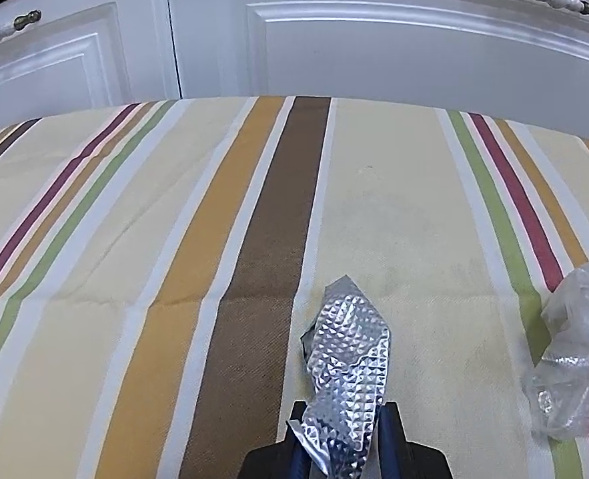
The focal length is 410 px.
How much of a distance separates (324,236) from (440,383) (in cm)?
9.1

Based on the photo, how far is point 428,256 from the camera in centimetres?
18.5

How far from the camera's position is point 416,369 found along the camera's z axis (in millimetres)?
140

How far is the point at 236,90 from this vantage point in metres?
0.438

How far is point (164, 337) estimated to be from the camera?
0.518 ft

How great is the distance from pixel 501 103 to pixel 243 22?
11.86 inches

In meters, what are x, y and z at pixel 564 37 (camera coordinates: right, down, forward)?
(0.295, -0.254, 0.362)

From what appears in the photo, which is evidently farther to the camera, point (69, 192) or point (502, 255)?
point (69, 192)

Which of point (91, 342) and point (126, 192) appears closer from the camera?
point (91, 342)

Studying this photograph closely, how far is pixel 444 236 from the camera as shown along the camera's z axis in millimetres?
197

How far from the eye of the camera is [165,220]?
217 millimetres

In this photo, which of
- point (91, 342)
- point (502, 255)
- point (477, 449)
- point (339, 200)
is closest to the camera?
point (477, 449)

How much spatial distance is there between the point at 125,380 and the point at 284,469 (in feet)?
0.296

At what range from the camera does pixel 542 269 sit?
17.7 cm

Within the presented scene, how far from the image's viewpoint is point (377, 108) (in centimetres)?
32.0

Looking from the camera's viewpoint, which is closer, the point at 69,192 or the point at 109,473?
the point at 109,473

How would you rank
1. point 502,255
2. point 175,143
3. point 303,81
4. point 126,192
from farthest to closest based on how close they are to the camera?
point 303,81
point 175,143
point 126,192
point 502,255

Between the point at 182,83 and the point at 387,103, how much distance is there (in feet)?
0.769

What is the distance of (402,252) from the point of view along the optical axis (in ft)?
0.618

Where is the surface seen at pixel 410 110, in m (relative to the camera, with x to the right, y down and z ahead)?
(0.091, -0.109, 0.319)

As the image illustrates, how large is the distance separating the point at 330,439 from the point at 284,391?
0.043 meters

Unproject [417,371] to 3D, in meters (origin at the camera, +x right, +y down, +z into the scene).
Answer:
(0.044, 0.047, 0.139)

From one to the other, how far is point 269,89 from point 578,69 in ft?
1.207
